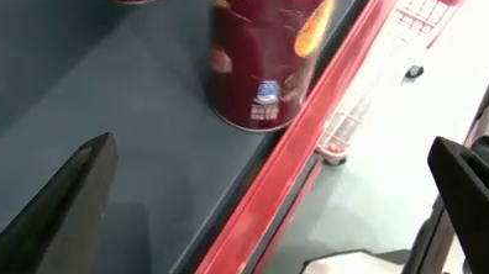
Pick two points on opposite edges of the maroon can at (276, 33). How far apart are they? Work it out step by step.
Physical size ≈ 5.9 cm
Endpoints: (212, 31), (325, 36)
Apparent size = √((325 − 212)² + (36 − 31)²) = 113 px
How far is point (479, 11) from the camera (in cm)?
178.1
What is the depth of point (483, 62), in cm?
164.9
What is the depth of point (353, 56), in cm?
30.8
